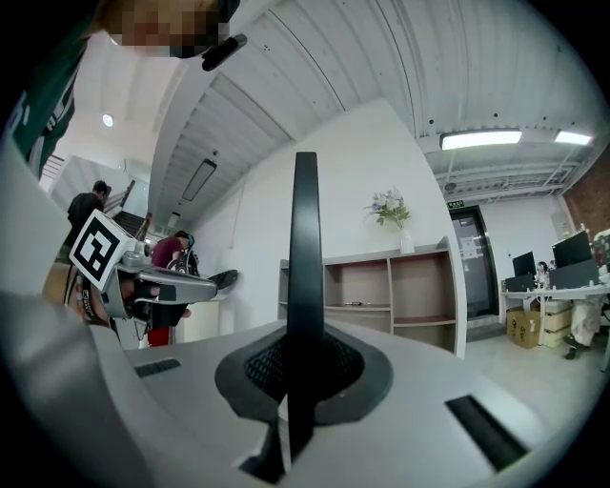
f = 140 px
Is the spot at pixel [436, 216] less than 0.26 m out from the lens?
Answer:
no
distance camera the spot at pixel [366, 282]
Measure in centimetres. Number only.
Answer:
73.8
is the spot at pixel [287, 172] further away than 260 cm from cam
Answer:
no
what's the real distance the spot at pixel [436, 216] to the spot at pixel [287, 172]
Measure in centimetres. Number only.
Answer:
139.0
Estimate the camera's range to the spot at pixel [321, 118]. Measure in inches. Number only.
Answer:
56.1
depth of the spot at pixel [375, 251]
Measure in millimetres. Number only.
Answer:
765
